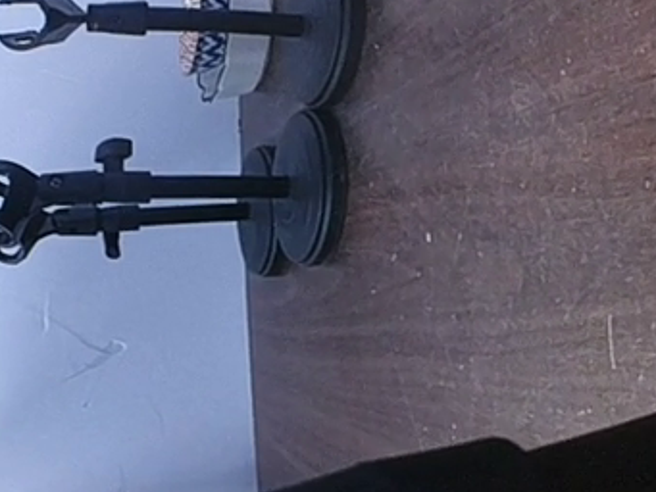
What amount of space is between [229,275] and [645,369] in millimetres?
570

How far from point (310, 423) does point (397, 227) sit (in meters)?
0.199

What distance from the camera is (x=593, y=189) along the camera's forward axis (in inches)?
8.32

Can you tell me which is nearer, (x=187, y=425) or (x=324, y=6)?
(x=324, y=6)

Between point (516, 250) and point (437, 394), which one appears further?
point (437, 394)

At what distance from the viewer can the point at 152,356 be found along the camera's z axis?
67.8 cm

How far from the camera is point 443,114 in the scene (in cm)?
29.6

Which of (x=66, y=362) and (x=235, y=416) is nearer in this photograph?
(x=66, y=362)

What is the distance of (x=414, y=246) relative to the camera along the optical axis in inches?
12.83

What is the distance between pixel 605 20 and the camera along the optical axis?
0.199 meters

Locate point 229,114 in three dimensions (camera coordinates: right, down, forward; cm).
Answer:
(-11.2, -15.2, 73.6)

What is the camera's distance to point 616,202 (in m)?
0.200

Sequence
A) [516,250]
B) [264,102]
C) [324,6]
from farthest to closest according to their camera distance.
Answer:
[264,102]
[324,6]
[516,250]

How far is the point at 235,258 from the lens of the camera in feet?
2.366

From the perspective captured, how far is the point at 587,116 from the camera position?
8.31 inches

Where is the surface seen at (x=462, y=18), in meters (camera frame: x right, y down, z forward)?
(0.060, -0.103, 0.278)

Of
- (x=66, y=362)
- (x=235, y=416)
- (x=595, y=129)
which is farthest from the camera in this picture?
(x=235, y=416)

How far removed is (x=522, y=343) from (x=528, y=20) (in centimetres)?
12.7

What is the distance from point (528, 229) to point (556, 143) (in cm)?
3.7

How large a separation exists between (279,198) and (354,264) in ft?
0.302

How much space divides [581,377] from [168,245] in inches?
21.66

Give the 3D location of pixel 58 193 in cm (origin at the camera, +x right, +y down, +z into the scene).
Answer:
(-17.5, -3.6, 40.1)

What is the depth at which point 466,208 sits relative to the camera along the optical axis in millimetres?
282
